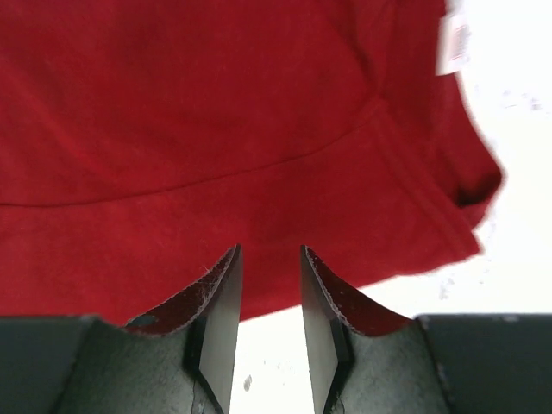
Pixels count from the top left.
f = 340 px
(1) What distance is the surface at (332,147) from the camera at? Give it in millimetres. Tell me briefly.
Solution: Around 167 millimeters.
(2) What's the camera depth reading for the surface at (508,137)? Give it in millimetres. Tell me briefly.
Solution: Looks like 201 millimeters.
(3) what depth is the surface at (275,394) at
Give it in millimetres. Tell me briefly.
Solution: 220 millimeters, roughly.
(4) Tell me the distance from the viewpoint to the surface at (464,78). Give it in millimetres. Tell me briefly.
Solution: 184 millimeters from the camera.
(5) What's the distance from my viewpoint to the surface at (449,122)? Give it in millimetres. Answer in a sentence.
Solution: The surface at (449,122) sits about 169 millimeters away.
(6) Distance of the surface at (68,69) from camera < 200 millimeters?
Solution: yes
